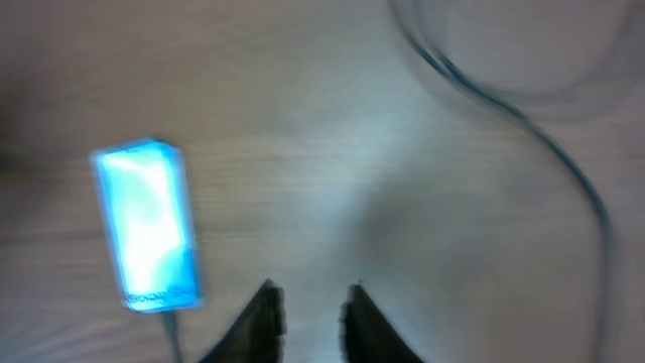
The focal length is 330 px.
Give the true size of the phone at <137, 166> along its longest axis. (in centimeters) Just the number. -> 16.3
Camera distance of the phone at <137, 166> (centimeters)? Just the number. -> 31.4
